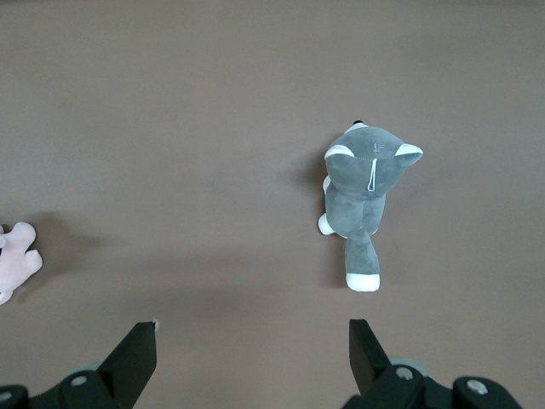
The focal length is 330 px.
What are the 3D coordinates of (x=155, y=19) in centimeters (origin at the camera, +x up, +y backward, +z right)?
(34.7, -60.7, -22.2)

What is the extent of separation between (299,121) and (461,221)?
36.7 cm

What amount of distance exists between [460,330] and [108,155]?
747 millimetres

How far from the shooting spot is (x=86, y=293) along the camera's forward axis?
613 millimetres

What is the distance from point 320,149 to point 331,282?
25.2 cm

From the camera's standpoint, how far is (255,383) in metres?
0.625

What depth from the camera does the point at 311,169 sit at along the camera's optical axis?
0.620m

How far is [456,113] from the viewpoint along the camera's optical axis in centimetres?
62.5

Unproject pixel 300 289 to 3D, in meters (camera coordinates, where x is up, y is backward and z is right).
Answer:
(-0.158, -0.624, 0.048)

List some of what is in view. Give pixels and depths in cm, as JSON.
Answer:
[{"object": "grey-and-white plush dog", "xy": [366, 192], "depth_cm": 49.3}, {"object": "small pale pink-and-white plush", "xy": [17, 260], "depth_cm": 56.0}]

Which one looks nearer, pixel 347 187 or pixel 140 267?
pixel 347 187

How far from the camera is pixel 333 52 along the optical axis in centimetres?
61.6

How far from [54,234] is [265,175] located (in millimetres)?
408

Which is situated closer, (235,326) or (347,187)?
(347,187)

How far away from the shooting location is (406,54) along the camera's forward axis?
0.620m

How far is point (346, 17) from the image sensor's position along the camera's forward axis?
2.021ft

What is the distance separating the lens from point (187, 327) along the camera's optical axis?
2.033ft
